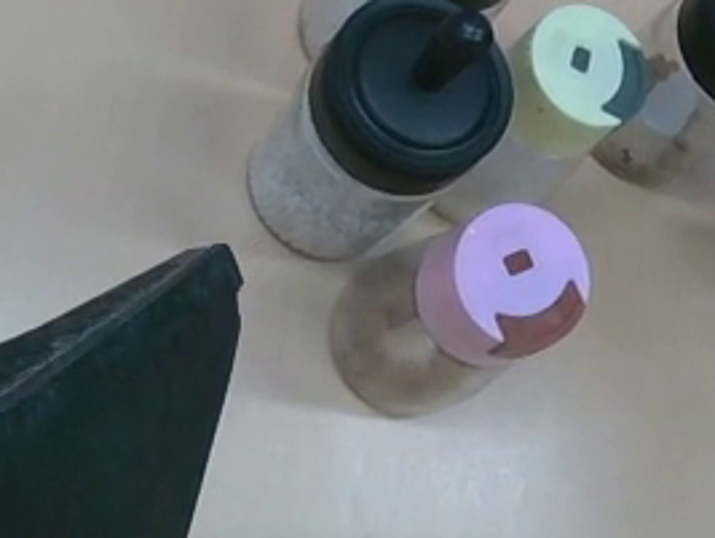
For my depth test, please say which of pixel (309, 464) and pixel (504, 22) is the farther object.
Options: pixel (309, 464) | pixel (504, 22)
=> pixel (504, 22)
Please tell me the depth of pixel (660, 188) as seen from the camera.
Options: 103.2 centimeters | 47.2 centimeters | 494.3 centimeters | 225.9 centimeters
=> 47.2 centimeters
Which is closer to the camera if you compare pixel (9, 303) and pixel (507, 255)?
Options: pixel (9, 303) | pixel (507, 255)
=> pixel (507, 255)
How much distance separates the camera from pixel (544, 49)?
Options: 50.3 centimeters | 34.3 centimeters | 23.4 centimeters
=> 34.3 centimeters
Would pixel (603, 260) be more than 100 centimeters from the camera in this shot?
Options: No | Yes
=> No
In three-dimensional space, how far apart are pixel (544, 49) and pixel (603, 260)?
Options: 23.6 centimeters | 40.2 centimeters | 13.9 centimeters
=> 13.9 centimeters
